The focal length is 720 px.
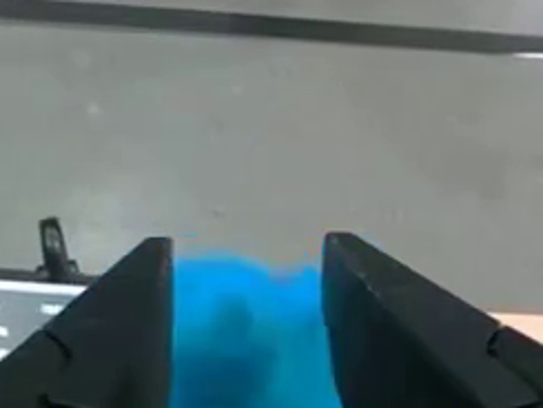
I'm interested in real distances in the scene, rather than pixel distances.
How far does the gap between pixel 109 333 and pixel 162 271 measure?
0.74 inches

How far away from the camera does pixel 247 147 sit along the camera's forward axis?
1.524 m

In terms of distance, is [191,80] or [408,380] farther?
[191,80]

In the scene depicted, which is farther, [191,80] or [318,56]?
[318,56]

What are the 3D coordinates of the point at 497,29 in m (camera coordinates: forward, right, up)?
(1.862, 0.564, 0.441)

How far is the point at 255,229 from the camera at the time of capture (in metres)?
1.415

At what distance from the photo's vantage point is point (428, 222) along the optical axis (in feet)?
4.906

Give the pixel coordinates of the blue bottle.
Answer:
(253, 369)

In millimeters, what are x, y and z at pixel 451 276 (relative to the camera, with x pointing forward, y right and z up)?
(1433, 336, -134)

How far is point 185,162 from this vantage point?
1475 millimetres

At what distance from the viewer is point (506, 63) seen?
5.897ft

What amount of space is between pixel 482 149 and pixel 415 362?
1.623 metres

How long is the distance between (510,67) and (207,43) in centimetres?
73.8

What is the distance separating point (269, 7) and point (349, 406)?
5.761ft

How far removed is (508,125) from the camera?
168.4 cm

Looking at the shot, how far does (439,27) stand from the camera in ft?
6.014

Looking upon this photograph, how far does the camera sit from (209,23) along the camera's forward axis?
1711 mm

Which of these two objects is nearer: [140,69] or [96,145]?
[96,145]
